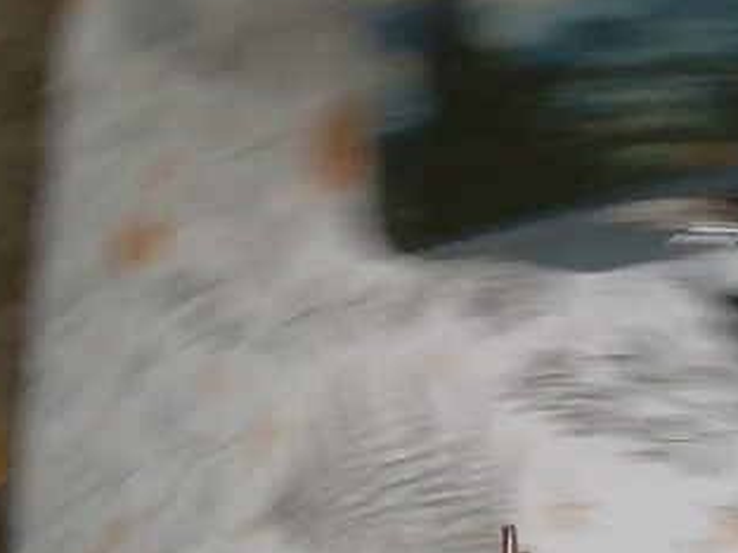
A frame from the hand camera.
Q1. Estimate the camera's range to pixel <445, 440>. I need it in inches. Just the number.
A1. 12.5

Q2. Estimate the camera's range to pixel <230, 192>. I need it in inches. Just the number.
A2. 18.2

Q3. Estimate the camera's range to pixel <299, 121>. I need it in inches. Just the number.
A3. 16.4

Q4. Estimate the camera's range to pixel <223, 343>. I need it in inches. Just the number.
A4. 17.9

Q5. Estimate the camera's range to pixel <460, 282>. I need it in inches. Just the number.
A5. 12.5

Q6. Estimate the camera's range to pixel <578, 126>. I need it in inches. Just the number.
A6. 7.1

